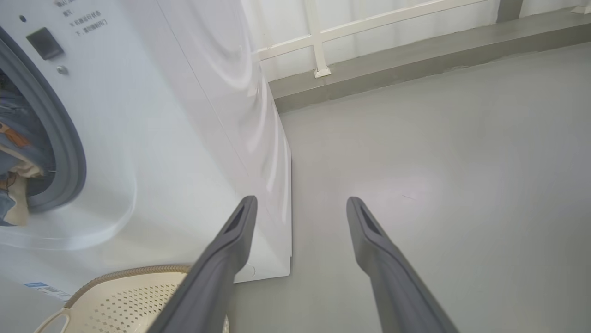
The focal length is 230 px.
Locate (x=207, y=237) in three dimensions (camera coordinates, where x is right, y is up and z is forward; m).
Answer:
(-0.133, -0.080, 0.345)

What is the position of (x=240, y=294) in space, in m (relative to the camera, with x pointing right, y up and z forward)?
(-0.111, -0.229, 0.469)

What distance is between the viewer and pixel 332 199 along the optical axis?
590mm

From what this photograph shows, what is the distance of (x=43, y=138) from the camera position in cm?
26.7

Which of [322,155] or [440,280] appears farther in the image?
[322,155]

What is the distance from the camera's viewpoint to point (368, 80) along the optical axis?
3.117 feet

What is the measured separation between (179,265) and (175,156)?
242 millimetres

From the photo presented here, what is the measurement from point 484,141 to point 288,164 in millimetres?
534

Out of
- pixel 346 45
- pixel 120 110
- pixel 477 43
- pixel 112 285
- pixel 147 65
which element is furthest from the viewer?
pixel 346 45

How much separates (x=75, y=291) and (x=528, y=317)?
85.2cm

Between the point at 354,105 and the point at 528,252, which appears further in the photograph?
the point at 354,105

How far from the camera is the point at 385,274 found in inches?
2.83

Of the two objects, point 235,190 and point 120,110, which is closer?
point 120,110

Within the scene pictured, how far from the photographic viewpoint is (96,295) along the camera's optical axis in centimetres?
41.6

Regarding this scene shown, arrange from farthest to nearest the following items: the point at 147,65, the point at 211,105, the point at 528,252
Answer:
the point at 528,252 > the point at 211,105 > the point at 147,65

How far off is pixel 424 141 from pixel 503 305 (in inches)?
17.70

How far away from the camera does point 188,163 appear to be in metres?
0.25

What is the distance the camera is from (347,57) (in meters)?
1.14

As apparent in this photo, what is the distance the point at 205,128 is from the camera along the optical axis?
23.7 centimetres

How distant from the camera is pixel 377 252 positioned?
7.9 cm

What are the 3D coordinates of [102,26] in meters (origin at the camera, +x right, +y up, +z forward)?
(-0.144, 0.119, 0.162)

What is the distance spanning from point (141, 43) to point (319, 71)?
0.98m

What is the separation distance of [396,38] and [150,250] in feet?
4.26
